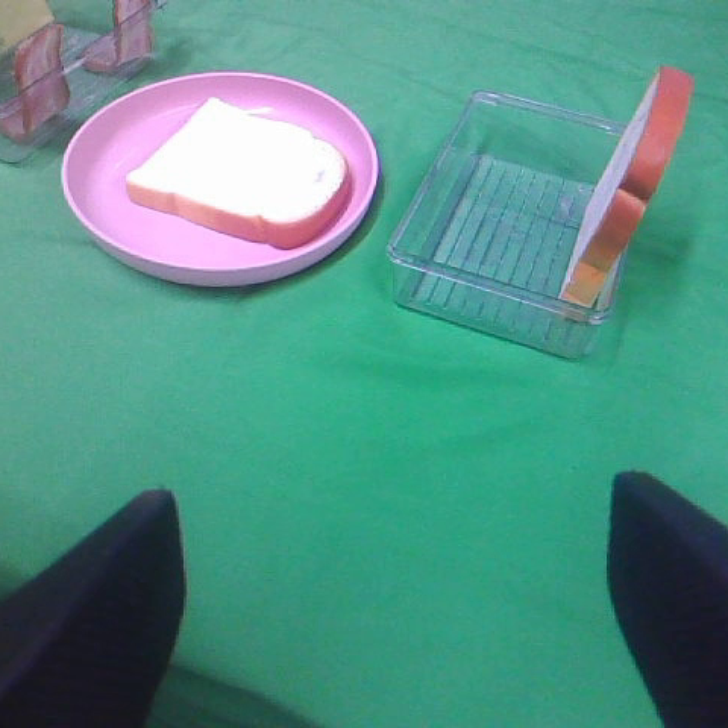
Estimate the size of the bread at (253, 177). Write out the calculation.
Physical size: about 13.1 cm
Opposite edges: (161, 146), (342, 207)
Size in pixels = sqrt((342 - 161)^2 + (207 - 146)^2) = 191 px
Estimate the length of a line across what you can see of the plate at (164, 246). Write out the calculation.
Physical size: about 20.2 cm
Opposite edges: (62, 178), (376, 178)
Size in pixels = 376 - 62 = 314 px
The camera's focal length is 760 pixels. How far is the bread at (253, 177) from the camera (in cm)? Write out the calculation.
Depth = focal length * physical size / size in pixels = 760 * 13.1 / 191 = 52.1 cm
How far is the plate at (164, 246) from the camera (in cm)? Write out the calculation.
Depth = focal length * physical size / size in pixels = 760 * 20.2 / 314 = 48.9 cm
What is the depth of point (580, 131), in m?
0.549
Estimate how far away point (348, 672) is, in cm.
32.9
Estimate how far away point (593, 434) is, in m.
0.416
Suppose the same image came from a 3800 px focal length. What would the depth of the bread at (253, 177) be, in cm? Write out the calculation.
Depth = focal length * physical size / size in pixels = 3800 * 13.1 / 191 = 260.6 cm
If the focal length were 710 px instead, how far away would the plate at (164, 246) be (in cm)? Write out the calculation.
Depth = focal length * physical size / size in pixels = 710 * 20.2 / 314 = 45.7 cm
